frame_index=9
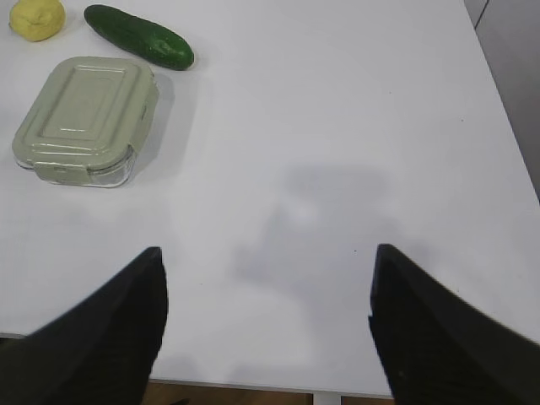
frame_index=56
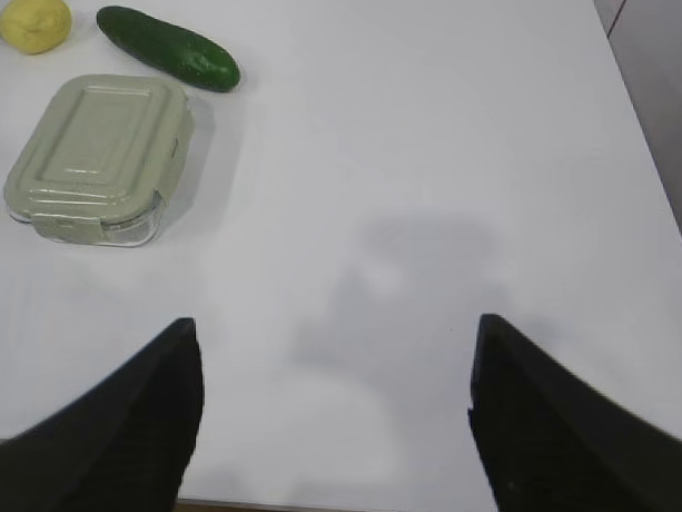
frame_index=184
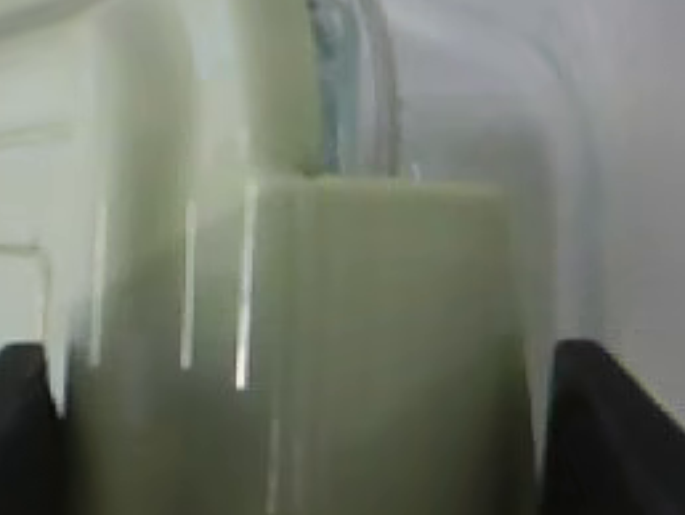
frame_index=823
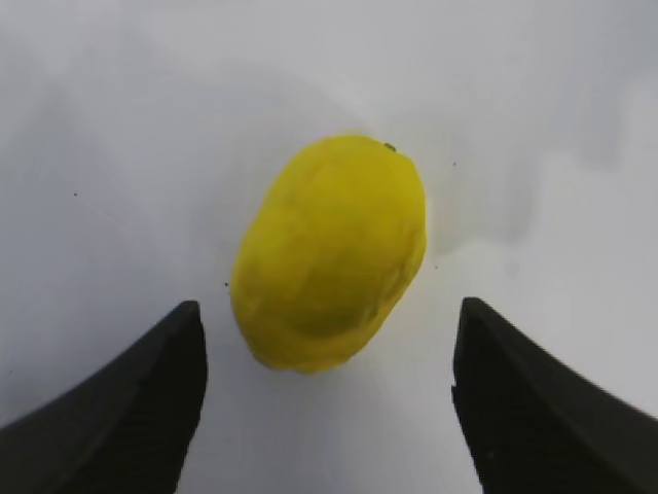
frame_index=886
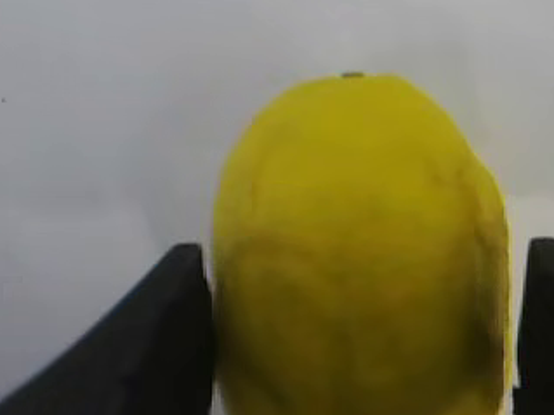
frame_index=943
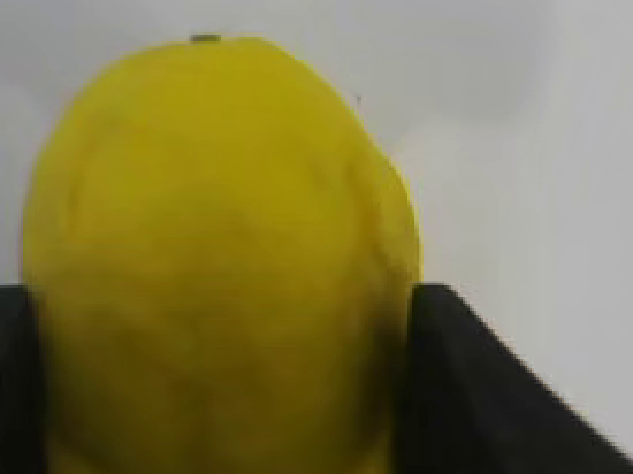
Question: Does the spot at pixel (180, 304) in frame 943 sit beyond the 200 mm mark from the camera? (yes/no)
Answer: no

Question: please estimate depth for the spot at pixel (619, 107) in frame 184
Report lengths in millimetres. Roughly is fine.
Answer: 152 mm

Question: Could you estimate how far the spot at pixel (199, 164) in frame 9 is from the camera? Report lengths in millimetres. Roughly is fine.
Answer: 430 mm

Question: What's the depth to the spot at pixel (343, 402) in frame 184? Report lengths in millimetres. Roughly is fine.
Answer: 99 mm

